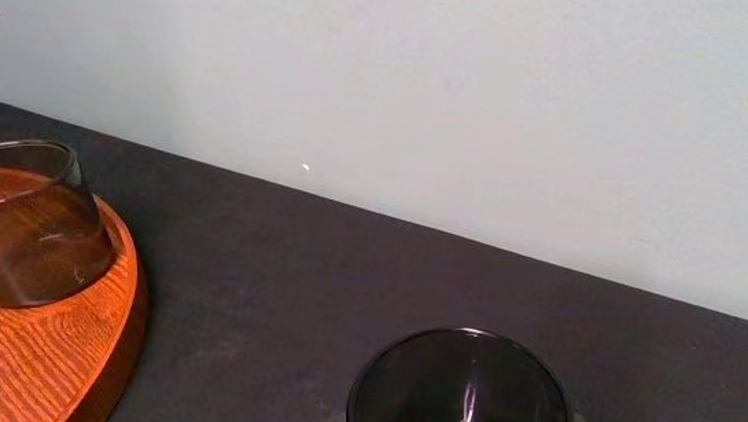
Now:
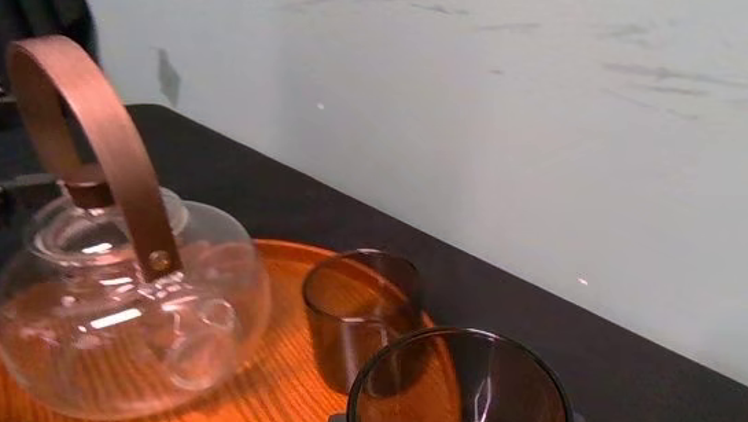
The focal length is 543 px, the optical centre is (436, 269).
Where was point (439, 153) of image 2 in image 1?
[131, 46]
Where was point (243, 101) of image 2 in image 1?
out of view
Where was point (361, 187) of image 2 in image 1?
[64, 105]
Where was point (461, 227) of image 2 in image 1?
[177, 131]
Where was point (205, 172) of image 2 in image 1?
out of view
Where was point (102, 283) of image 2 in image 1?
out of view
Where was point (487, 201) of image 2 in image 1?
[193, 94]
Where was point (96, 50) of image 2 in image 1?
out of view
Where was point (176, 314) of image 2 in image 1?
out of view
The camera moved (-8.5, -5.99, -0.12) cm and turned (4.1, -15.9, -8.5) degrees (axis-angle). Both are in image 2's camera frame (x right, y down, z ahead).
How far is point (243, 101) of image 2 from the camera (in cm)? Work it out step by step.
Same point in image 1: out of view, so can't triangulate
Depth ≈ 63.1 cm
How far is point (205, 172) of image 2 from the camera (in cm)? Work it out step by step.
Same point in image 1: out of view, so can't triangulate
Depth ≈ 59.4 cm
